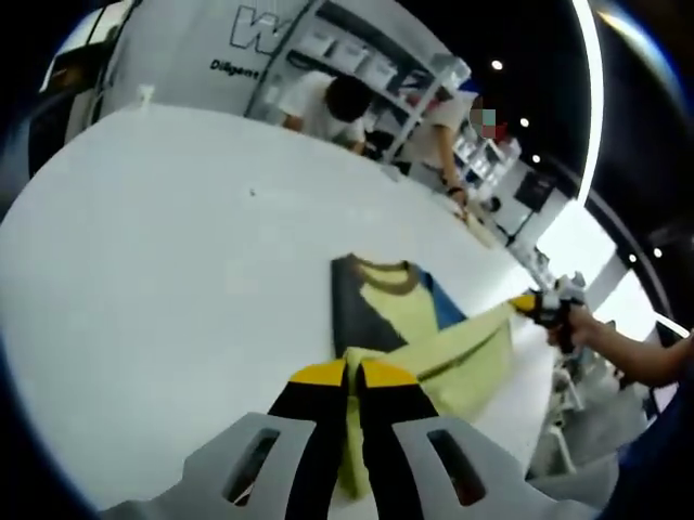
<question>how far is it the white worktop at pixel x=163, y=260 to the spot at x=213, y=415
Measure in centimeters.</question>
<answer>15.6 cm.</answer>
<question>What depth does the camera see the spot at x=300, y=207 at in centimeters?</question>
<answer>38.6 cm.</answer>
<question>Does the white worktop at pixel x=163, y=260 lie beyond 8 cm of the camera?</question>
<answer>Yes.</answer>
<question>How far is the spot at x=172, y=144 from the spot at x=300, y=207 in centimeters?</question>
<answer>32.9 cm.</answer>
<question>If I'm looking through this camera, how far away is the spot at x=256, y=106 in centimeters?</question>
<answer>162.3 cm.</answer>
